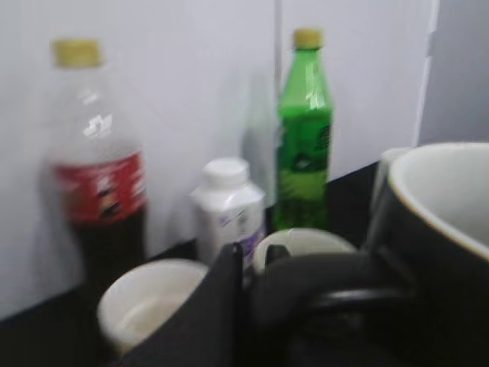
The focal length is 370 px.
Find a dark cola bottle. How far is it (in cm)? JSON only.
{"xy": [98, 169], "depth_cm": 25.9}
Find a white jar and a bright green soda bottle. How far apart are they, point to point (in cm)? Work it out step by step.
White jar: pixel (228, 209), depth: about 33.1 cm
Bright green soda bottle: pixel (303, 130), depth: about 38.4 cm
Gap across the image: about 10.6 cm
Depth gap = 38.4 - 33.1 = 5.3 cm
Straight-line distance = sqrt(gap across the image^2 + depth gap^2) = sqrt(10.6^2 + 5.3^2) = 11.9 cm
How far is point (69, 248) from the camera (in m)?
0.359
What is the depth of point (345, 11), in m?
0.536
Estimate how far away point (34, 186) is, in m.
0.324
